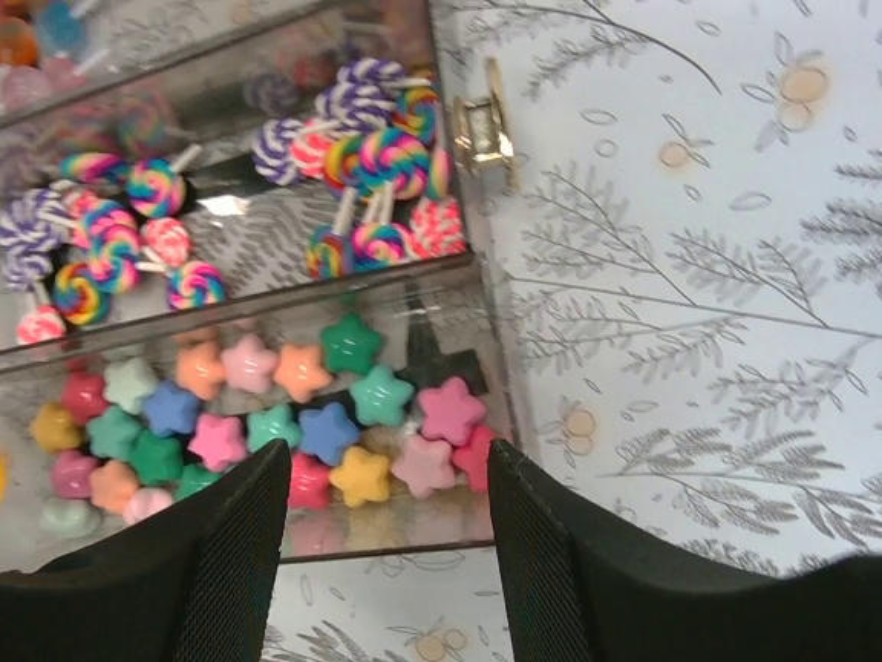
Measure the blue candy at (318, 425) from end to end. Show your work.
True size ≈ 2.2 cm
Opposite edges: (301, 411), (347, 447)
Size in the image = √((347 − 301)² + (447 − 411)²) = 58 px
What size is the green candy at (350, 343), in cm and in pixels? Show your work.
True size ≈ 2.3 cm
Opposite edges: (321, 340), (380, 346)
Size in the image = √((380 − 321)² + (346 − 340)²) = 59 px
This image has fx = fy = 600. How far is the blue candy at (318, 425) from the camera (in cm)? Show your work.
Depth = focal length × true size ÷ size in the image = 600 × 2.2 ÷ 58 = 22.8 cm
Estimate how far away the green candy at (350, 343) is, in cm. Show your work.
Depth = focal length × true size ÷ size in the image = 600 × 2.3 ÷ 59 = 23.4 cm
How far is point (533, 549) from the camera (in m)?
0.102
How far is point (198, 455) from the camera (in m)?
0.254
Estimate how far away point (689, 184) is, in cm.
20.2
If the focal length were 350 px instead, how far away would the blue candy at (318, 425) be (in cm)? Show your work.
Depth = focal length × true size ÷ size in the image = 350 × 2.2 ÷ 58 = 13.3 cm
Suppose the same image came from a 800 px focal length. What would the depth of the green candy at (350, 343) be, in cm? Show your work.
Depth = focal length × true size ÷ size in the image = 800 × 2.3 ÷ 59 = 31.2 cm
